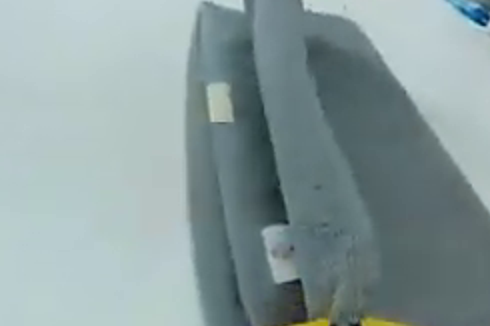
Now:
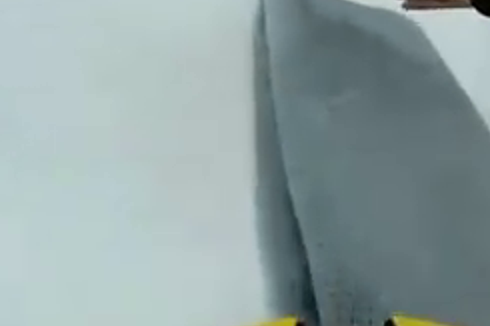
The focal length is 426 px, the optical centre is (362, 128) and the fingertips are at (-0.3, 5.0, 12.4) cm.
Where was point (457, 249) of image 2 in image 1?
[389, 238]
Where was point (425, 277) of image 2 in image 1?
[370, 273]
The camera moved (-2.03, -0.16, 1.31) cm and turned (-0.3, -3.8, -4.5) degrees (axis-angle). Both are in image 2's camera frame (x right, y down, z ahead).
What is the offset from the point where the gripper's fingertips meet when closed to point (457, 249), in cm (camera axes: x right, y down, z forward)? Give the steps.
Same point in image 1: (389, 238)
Lens distortion: too large to triangulate
Depth by eye ≈ 19.7 cm
Right of the camera ≈ 4.6 cm
Down from the camera ≈ 5.8 cm
Offset = (right, down, depth) − fingertips = (4.6, 5.8, 19.7) − (-0.3, 5.0, 12.4) = (4.9, 0.8, 7.3) cm
Between the fingers? no
